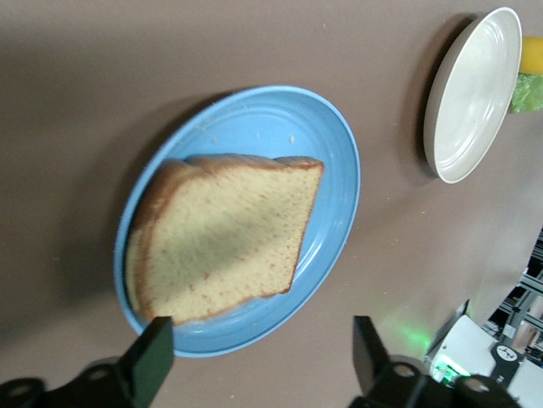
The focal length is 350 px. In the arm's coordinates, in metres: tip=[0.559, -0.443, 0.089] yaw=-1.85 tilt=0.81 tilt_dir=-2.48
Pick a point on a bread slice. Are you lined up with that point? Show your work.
Bread slice: at (220, 222)
Going straight down, the gripper lands at: (192, 256)
Error right in the image ≈ 0.021 m
Error up in the image ≈ 0.014 m
Image right, in the arm's axes = (cos(yaw), sin(yaw)) = (cos(-1.85), sin(-1.85)) = (-0.276, -0.961)
Image up, in the arm's axes = (-sin(yaw), cos(yaw)) = (0.961, -0.276)
Move = error right · image right + error up · image up = 0.021 · (-0.276, -0.961) + 0.014 · (0.961, -0.276) = (0.008, -0.024) m
New position = tip + move = (0.559, -0.443) + (0.008, -0.024) = (0.567, -0.467) m
Distance to move = √(0.008² + (-0.024)²) = 0.025 m
Lined up (within 0.02 m)? 0.025 ≥ 0.02, so no
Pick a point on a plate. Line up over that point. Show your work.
Plate: at (474, 82)
Going straight down, the gripper lands at: (192, 256)
Error right in the image ≈ 0.391 m
Error up in the image ≈ 0.036 m
Image right, in the arm's axes = (cos(yaw), sin(yaw)) = (cos(-1.85), sin(-1.85)) = (-0.276, -0.961)
Image up, in the arm's axes = (-sin(yaw), cos(yaw)) = (0.961, -0.276)
Move = error right · image right + error up · image up = 0.391 · (-0.276, -0.961) + 0.036 · (0.961, -0.276) = (-0.073, -0.386) m
New position = tip + move = (0.559, -0.443) + (-0.073, -0.386) = (0.486, -0.829) m
Distance to move = √((-0.073)² + (-0.386)²) = 0.393 m
Lined up already (within 0.02 m)? 0.393 ≥ 0.02, so no
